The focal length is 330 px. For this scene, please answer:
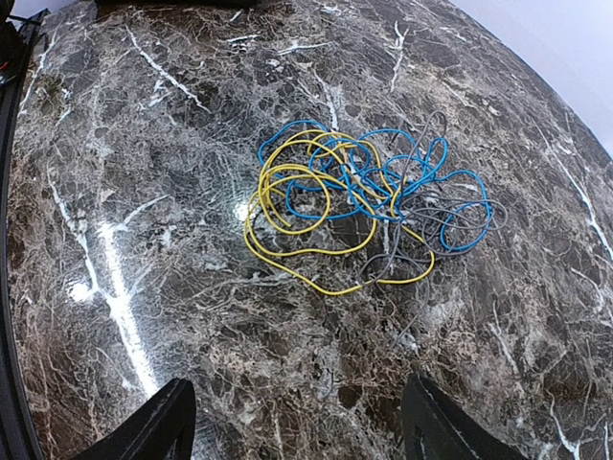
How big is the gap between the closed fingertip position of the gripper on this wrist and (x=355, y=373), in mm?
122

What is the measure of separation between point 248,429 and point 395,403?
0.098 meters

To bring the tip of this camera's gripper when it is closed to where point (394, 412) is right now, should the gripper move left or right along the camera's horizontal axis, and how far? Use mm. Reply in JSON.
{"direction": "right", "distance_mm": 64}

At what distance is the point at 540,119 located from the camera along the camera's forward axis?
31.5 centimetres

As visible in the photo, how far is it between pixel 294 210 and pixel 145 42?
0.330 m

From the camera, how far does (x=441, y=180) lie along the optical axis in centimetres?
26.7

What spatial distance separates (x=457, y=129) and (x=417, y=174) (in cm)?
8.3

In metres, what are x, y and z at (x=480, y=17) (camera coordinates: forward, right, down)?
(0.427, 0.318, -0.370)

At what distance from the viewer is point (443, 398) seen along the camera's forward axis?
0.075 m

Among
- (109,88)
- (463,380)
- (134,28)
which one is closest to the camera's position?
(463,380)

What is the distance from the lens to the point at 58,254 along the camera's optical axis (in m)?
0.231

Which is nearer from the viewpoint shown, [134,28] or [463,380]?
[463,380]

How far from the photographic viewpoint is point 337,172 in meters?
0.267

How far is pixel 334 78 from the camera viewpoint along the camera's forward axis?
32.1 cm

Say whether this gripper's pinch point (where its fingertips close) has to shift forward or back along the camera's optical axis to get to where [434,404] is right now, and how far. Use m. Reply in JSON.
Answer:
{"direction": "back", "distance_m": 0.021}

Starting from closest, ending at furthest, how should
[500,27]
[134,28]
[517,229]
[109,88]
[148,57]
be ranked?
[517,229] < [109,88] < [148,57] < [134,28] < [500,27]

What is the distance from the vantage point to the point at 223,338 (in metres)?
0.209

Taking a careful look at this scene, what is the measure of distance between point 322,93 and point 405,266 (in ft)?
0.621

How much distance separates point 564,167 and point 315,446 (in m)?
0.375

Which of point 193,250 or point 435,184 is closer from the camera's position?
point 193,250

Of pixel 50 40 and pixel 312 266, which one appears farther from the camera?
pixel 50 40

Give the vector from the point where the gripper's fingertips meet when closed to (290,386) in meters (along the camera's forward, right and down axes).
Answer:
(0.104, -0.005, 0.049)

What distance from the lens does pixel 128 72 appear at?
1.084ft

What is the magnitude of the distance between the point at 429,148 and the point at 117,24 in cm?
48.6

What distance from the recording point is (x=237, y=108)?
299 millimetres

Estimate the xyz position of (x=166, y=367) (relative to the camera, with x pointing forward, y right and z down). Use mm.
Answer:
(199, -90, 93)

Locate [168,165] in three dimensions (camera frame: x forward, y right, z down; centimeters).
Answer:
(26.9, -11.4, -5.7)
